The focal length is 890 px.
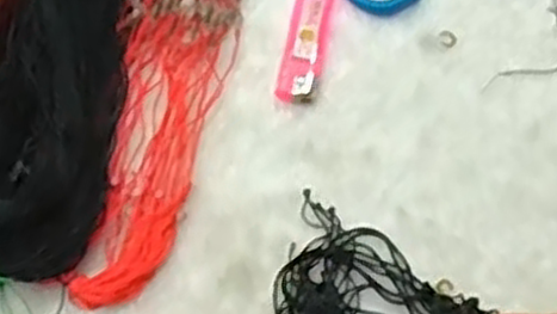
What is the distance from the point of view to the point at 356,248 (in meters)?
0.466

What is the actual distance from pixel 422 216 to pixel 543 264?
64 millimetres

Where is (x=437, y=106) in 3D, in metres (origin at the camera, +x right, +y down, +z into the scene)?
(0.087, -0.028, 0.501)

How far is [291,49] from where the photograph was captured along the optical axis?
0.510 m

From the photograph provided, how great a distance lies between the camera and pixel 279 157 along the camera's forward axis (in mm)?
489

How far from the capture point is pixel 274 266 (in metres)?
0.467

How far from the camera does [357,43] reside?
52.0 centimetres

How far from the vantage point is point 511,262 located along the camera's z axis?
466 mm

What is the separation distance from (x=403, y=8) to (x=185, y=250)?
193 mm

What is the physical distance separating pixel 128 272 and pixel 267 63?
0.145m

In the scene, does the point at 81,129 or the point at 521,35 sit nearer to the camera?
the point at 81,129

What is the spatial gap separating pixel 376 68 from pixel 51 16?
0.604ft

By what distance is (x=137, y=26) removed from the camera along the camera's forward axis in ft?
1.689

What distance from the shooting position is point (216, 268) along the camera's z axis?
46.7 cm

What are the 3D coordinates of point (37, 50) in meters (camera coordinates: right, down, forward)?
(-0.131, -0.058, 0.480)

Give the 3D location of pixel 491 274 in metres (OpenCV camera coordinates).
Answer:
(0.109, 0.060, 0.463)

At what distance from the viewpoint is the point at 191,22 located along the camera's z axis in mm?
516

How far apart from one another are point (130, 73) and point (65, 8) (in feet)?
0.168

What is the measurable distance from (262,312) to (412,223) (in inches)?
3.59
